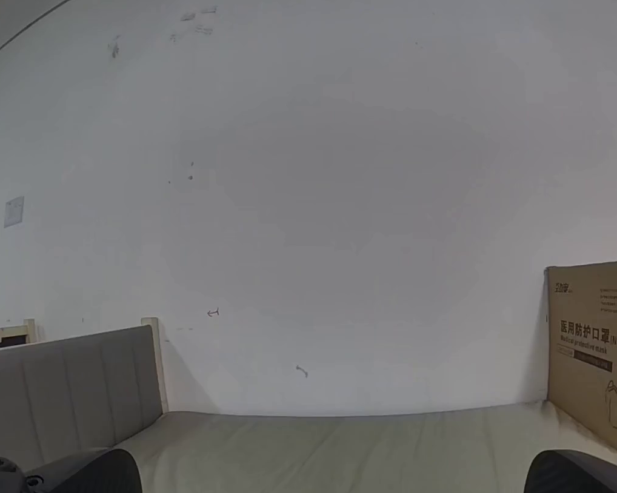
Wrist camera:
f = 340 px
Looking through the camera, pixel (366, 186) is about 1.21 m away.
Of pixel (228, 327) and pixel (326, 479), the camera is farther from pixel (228, 327).
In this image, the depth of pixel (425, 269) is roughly 1.14 m.
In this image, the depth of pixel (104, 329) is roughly 1.35 m.
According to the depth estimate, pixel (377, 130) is 1.23 m from the camera.
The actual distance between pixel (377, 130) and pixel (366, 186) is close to 0.23 m.
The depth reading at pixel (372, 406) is 1.12 m.
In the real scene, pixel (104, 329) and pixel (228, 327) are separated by 0.63 m, point to point.
